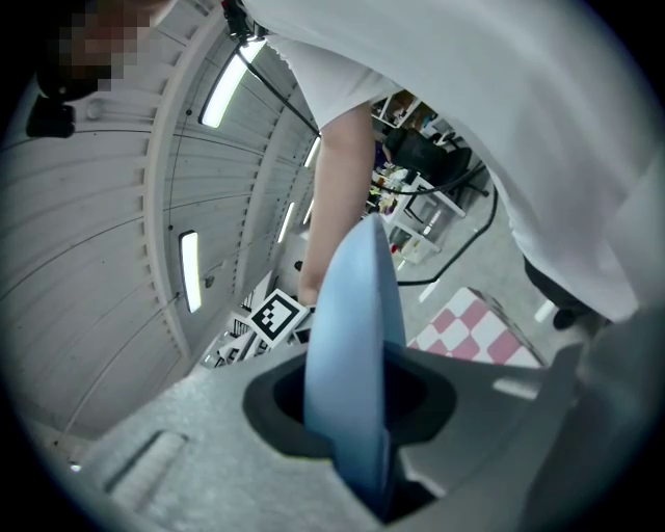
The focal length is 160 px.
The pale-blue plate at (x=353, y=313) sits 8.3 centimeters from the camera.
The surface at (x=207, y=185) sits 163.2 centimeters from the camera.
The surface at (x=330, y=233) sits 23.7 centimeters from the camera.
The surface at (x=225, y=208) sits 219.4 centimeters from the camera.
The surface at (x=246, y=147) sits 199.1 centimeters from the camera.
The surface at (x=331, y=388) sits 6.6 centimeters from the camera.
